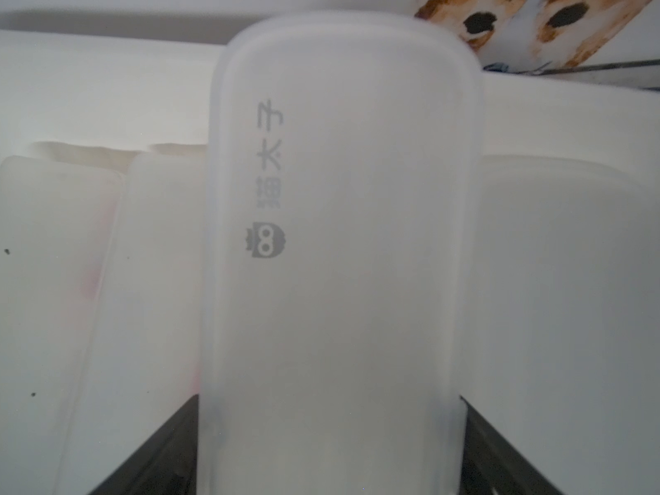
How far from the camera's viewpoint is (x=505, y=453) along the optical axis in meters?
0.067

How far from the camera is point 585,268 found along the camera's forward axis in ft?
0.332

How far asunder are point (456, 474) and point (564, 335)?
0.193 feet

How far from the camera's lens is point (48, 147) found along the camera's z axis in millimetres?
132

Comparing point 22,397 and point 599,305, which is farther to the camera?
point 22,397

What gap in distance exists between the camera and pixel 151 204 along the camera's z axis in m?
0.122

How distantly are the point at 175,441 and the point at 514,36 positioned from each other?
239 millimetres

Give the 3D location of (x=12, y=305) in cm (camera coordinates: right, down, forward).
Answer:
(-14.7, 2.5, 12.5)

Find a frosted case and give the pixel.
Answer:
(340, 257)

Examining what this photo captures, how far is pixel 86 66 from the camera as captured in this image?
0.099 m

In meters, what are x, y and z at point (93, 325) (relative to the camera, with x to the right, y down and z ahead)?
(-0.104, 0.032, 0.119)

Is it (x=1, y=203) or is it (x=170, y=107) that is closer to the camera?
(x=170, y=107)

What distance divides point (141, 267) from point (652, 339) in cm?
19.5

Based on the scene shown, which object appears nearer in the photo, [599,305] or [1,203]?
[599,305]

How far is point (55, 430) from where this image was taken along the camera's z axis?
116 millimetres

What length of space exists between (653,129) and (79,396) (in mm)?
232

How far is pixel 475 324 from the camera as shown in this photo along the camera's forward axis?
3.96 inches

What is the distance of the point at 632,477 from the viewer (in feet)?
0.301
